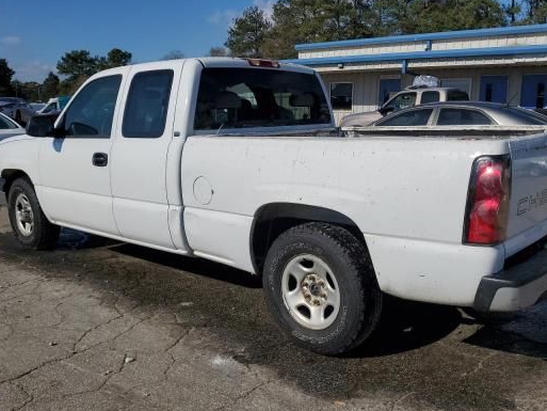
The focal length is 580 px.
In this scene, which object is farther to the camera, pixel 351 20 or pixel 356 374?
pixel 351 20

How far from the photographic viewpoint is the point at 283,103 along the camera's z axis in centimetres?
527

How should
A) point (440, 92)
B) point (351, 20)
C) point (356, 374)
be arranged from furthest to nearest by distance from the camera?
point (351, 20) > point (440, 92) > point (356, 374)

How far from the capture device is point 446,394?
326cm

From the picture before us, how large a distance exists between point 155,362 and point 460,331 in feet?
7.07

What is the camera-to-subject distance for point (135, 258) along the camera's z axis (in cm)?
620

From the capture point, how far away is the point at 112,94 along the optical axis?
208 inches

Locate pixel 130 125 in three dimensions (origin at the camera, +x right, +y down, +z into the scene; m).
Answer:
(-1.20, -0.67, 4.94)

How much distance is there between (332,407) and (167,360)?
3.89 ft

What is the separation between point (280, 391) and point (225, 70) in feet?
8.64

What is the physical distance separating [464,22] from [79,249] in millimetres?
44320

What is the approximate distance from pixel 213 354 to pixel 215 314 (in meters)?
0.75

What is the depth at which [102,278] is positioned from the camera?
5562 millimetres

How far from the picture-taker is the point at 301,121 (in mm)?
5381

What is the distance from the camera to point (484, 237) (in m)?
2.97

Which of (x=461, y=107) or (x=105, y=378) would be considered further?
(x=461, y=107)

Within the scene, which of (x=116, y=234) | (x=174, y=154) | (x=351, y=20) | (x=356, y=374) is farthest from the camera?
(x=351, y=20)

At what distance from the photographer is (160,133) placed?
4601mm

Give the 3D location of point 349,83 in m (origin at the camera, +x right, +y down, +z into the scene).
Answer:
(3.01, -4.83, 23.11)

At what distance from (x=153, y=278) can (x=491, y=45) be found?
1800cm

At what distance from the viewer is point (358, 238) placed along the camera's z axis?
365 cm

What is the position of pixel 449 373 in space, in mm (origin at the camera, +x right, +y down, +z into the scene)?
(1077, 1025, 3522)

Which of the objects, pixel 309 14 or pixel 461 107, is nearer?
pixel 461 107
